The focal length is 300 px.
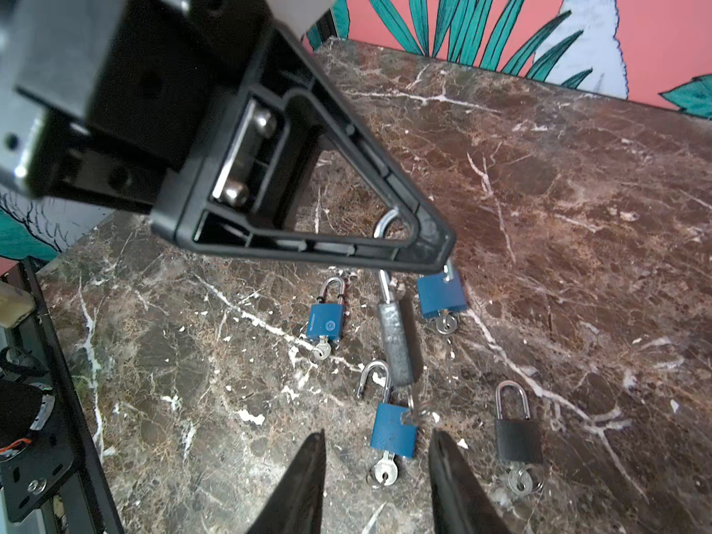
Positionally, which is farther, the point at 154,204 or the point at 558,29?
the point at 558,29

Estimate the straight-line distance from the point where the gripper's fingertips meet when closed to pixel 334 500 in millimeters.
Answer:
202

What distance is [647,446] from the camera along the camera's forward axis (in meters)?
0.206

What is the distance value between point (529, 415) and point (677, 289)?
0.176 metres

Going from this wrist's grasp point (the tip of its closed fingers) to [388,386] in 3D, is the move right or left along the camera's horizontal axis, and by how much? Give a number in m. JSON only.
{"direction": "right", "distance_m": 0.026}

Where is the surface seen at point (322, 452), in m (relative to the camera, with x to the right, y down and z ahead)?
(-0.009, 0.050, 0.085)

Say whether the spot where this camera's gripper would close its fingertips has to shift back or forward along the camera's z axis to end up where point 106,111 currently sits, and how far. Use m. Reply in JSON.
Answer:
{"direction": "back", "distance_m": 0.026}

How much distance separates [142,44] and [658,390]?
351mm

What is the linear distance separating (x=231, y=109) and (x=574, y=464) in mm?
299

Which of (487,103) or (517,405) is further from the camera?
(487,103)

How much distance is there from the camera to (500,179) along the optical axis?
0.367 metres

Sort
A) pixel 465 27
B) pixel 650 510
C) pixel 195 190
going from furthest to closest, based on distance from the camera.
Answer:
pixel 465 27, pixel 650 510, pixel 195 190

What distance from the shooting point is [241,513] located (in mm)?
261

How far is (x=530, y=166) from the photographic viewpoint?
14.36 inches

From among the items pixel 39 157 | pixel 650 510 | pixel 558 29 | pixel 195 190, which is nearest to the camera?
pixel 39 157

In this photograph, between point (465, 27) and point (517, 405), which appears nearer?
point (517, 405)

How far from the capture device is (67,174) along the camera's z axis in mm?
71

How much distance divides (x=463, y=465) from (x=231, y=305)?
0.355 meters

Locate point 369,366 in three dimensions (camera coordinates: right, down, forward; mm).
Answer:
(14, 91, 288)

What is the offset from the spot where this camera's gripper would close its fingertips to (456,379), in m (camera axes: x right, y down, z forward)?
(0.088, 0.044, 0.173)

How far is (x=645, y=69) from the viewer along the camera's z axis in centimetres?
37.4

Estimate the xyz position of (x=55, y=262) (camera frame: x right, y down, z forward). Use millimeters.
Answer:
(-491, -7, 526)

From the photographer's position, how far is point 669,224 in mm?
282

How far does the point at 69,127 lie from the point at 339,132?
0.060m

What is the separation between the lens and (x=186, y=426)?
0.316 metres

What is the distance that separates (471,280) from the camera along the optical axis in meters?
0.309

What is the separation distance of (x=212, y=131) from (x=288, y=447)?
0.272 m
